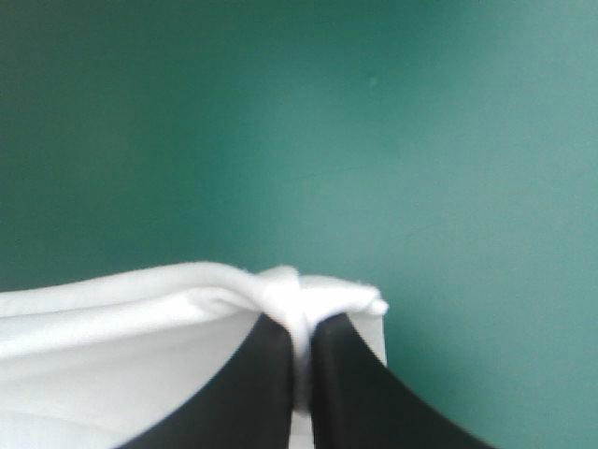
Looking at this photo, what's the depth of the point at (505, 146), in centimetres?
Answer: The camera is 22.7 centimetres from the point at (505, 146).
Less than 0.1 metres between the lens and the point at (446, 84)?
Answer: no
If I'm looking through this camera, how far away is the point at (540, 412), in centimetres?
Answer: 19.7 centimetres.
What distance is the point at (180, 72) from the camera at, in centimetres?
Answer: Depth: 27.1 centimetres.
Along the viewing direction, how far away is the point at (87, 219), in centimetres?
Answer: It's 26.0 centimetres away.
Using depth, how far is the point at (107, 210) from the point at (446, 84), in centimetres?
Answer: Around 19.5 centimetres.
